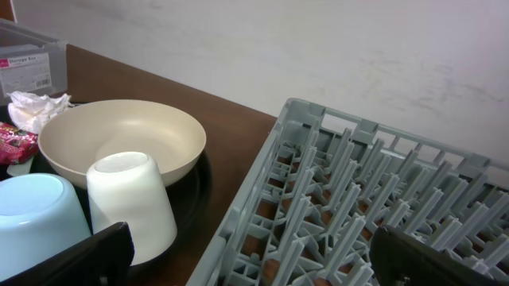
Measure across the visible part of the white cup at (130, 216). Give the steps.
True span ≈ 10.4 cm
Endpoints: (110, 155), (146, 261)
Apparent span = √((146 − 110)² + (261 − 155)²) = 112 px
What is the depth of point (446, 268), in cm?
6.2
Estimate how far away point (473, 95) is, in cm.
49.9
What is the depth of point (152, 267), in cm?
25.2
